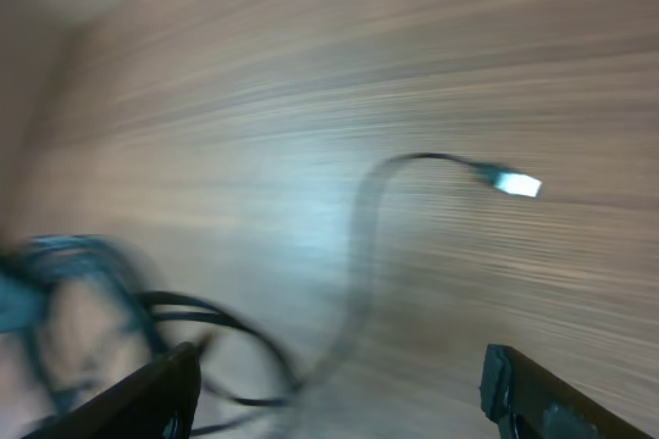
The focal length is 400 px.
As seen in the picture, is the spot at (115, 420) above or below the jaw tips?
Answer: The spot at (115, 420) appears below the jaw tips in the picture.
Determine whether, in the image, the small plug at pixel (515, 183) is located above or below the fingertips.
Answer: In the image, the small plug at pixel (515, 183) is above the fingertips.
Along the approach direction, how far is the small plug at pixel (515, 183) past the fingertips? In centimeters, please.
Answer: Around 17.9 cm forward.
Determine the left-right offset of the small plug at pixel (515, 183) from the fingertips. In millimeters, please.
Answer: It comes to 111 mm right.
